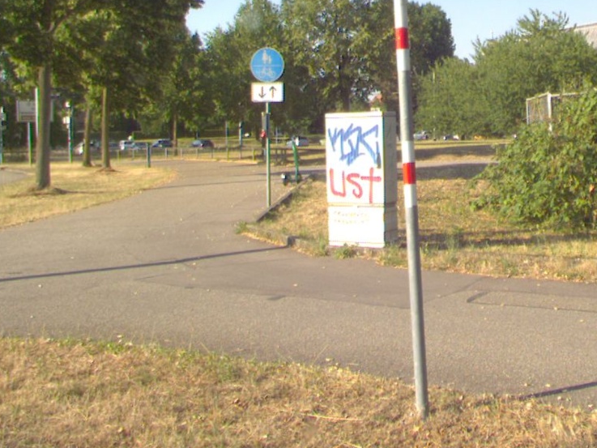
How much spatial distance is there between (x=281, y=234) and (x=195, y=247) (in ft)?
3.69

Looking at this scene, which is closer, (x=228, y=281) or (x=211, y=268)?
(x=228, y=281)

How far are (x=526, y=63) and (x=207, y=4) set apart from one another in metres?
42.1

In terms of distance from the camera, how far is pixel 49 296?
7.97 m

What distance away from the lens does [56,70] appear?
891 inches

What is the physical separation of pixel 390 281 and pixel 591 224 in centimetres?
471

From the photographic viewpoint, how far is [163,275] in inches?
341

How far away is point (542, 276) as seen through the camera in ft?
23.6

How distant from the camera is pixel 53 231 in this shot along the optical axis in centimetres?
1322

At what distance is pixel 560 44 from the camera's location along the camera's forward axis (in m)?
57.1

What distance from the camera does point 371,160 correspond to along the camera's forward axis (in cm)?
873

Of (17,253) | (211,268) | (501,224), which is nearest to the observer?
(211,268)

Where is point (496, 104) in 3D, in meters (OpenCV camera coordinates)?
(15.12, -8.73, 58.86)

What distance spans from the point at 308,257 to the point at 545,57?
174 feet

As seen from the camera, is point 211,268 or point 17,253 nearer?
point 211,268

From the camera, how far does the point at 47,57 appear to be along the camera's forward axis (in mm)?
19127

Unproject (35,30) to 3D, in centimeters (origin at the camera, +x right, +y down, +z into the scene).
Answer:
(-588, -426, 1898)

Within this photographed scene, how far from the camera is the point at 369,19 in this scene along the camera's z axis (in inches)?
1180

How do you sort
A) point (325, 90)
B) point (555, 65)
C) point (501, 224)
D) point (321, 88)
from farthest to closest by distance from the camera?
point (555, 65) → point (321, 88) → point (325, 90) → point (501, 224)

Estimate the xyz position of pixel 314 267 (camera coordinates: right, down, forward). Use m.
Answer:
(0.20, 0.43, 8.41)

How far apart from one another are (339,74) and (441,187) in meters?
12.6

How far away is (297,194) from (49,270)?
7.53 metres

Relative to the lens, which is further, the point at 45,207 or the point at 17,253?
the point at 45,207
